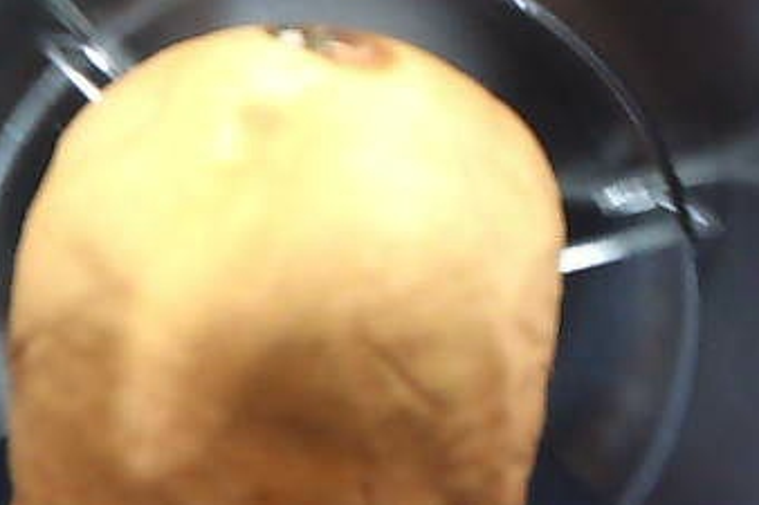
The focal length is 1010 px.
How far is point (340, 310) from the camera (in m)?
0.07
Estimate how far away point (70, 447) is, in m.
0.08
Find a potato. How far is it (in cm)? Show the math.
Location: (284, 357)
Endpoints: (9, 370), (548, 375)
Size in the image = √((548 − 9)² + (375 − 370)²) = 539 px
Actual size ≈ 4.3 cm
Depth = focal length × actual size / size in the image = 1010 × 4.3 / 539 = 8.1 cm
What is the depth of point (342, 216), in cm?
7.5
